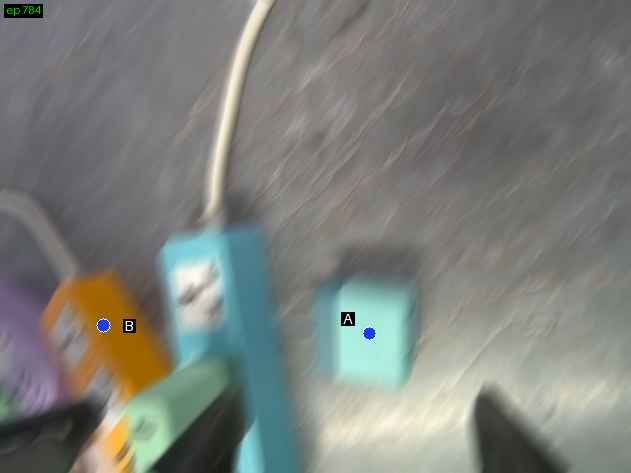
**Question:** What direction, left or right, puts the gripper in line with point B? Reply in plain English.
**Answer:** Left, I think.

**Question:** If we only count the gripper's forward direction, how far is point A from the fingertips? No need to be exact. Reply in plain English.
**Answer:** Point A: 0.05 m.

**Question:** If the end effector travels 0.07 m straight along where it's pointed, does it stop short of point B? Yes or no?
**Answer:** yes

